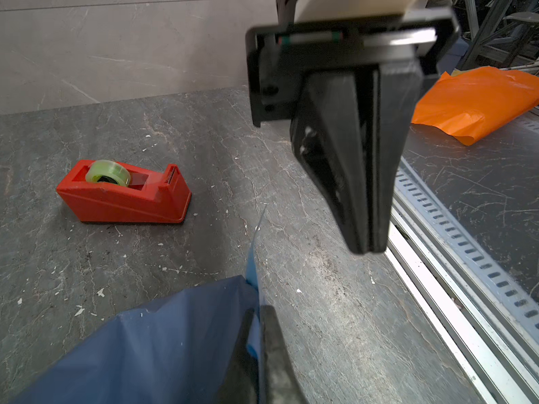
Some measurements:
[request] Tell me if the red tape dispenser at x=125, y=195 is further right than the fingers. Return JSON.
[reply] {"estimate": false}
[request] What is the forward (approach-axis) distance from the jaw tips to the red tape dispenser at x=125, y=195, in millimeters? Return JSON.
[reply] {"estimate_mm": 204}
